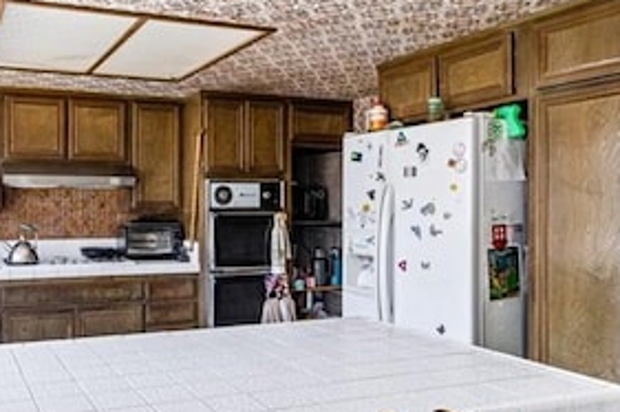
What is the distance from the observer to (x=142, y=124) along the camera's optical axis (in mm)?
4282

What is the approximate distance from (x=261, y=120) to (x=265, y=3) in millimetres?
2079

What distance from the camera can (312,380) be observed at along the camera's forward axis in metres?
1.37

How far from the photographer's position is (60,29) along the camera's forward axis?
98.4 inches

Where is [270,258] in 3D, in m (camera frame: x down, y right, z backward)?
(0.38, -0.33, -4.31)

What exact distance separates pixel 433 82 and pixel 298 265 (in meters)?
2.02

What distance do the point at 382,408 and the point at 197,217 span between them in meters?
3.30

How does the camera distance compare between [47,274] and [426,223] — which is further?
[47,274]

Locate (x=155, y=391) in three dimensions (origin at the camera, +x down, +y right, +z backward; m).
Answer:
(0.40, -0.34, -1.20)

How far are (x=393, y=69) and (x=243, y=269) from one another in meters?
1.72

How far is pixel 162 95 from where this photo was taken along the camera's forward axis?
14.1ft

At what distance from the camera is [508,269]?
2966 millimetres

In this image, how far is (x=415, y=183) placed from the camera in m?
3.08

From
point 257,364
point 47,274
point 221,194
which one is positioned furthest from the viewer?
point 221,194

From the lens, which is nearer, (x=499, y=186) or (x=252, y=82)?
(x=499, y=186)

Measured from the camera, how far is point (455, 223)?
9.41 ft

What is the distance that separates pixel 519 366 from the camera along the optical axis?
162 centimetres

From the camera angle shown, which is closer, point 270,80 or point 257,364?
point 257,364

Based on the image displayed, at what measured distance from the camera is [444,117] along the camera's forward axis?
3.30 metres

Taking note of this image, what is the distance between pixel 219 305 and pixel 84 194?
4.49 feet

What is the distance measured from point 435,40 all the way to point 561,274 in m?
1.29

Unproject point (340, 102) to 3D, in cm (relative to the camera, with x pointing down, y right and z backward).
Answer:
(-85, 19, -486)

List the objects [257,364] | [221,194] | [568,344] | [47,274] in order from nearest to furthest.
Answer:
[257,364]
[568,344]
[47,274]
[221,194]
